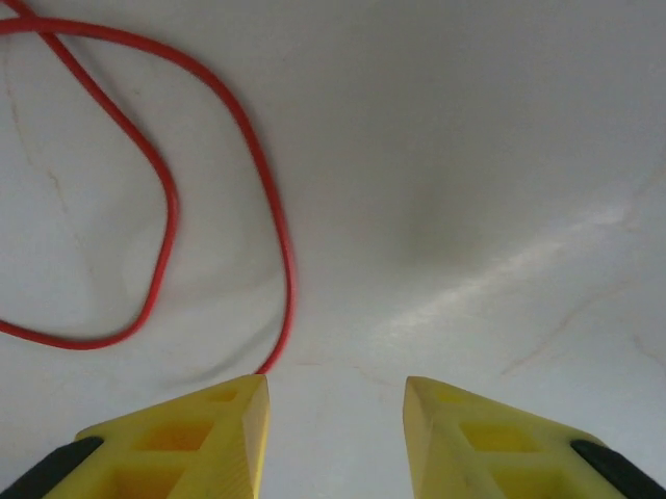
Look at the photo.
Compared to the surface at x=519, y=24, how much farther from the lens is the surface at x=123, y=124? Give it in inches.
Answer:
1.1in
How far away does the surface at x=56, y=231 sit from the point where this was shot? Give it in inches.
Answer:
5.2in
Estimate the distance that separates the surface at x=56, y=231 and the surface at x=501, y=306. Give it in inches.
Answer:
5.5in
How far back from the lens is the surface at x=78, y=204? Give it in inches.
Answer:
4.9in
